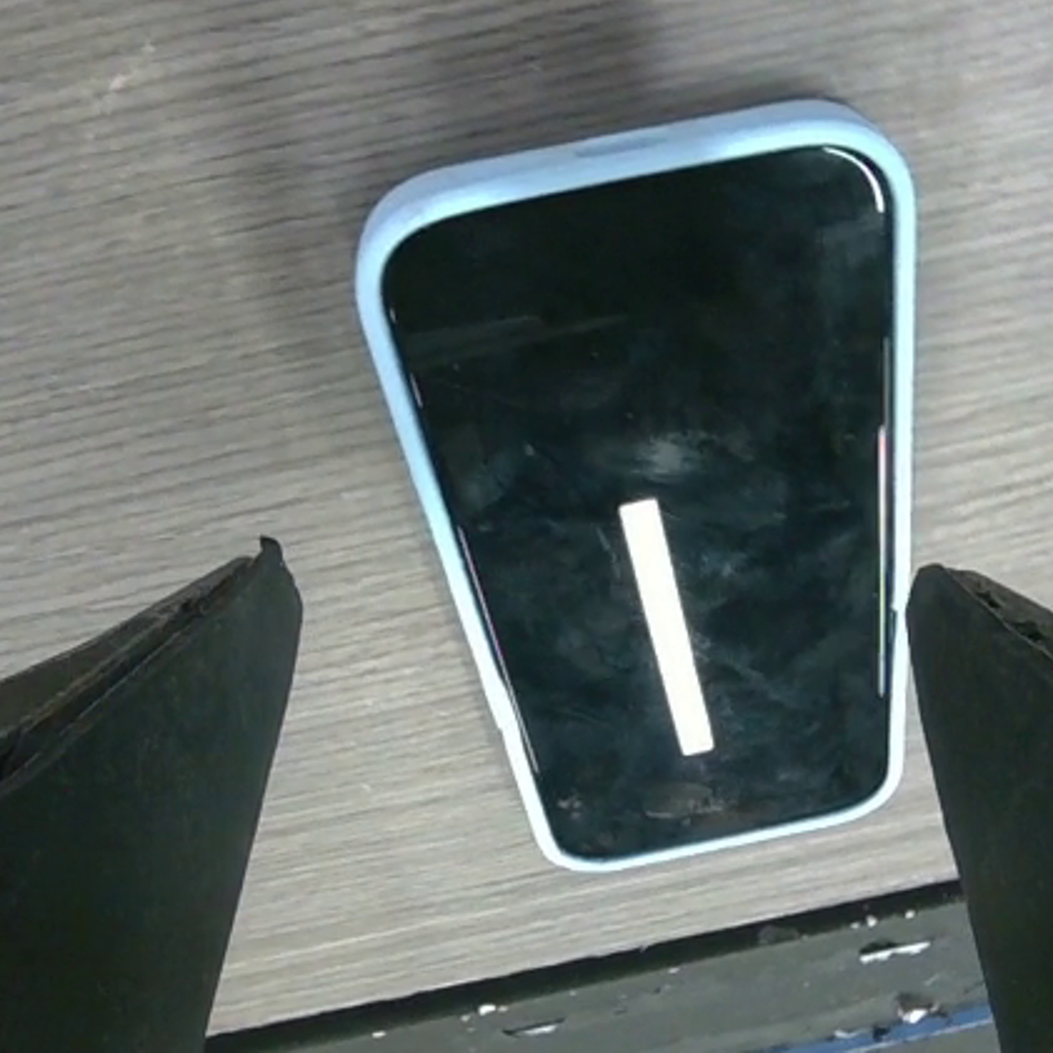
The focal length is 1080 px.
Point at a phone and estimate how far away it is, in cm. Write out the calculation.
Position in the image: (646, 481)
Edges: (434, 537), (911, 446)
Size in the image = sqrt((911 - 434)^2 + (537 - 446)^2) = 486 px
True size ≈ 7.6 cm
Distance = focal length * true size / size in the image = 1080 * 7.6 / 486 = 16.9 cm
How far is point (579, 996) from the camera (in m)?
0.279
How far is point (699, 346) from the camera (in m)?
0.155
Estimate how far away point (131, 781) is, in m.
0.098
